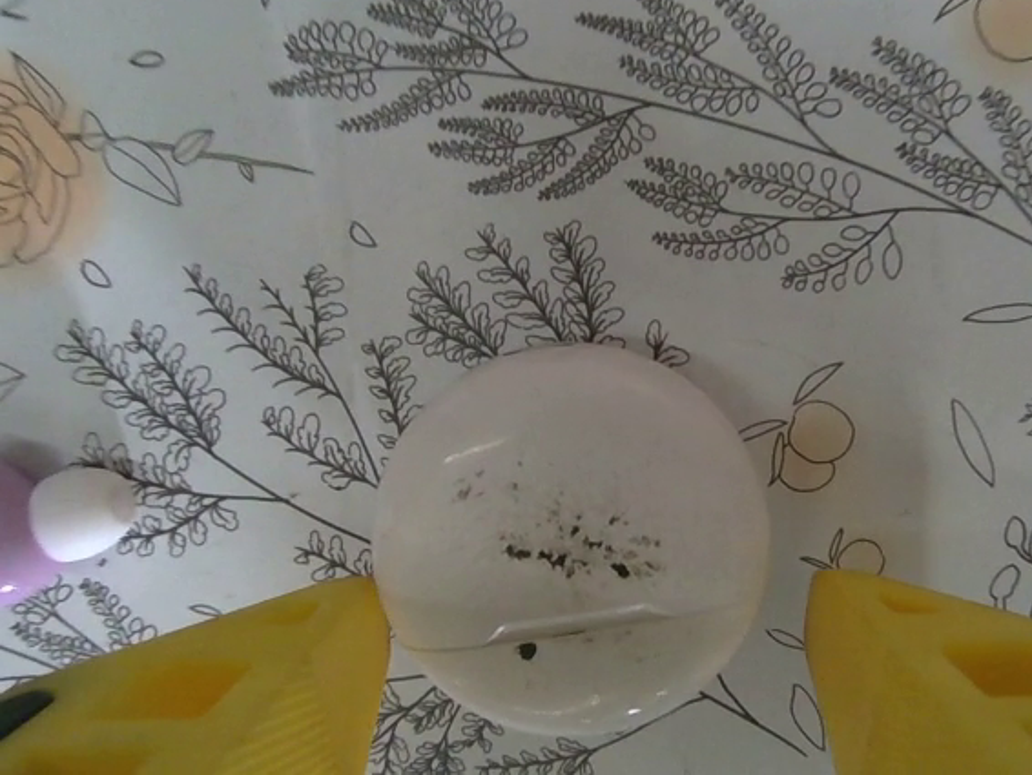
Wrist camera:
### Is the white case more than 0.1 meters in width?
nope

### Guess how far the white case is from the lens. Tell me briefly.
0.082 meters or so.

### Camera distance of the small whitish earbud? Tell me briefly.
It's 0.094 meters away.

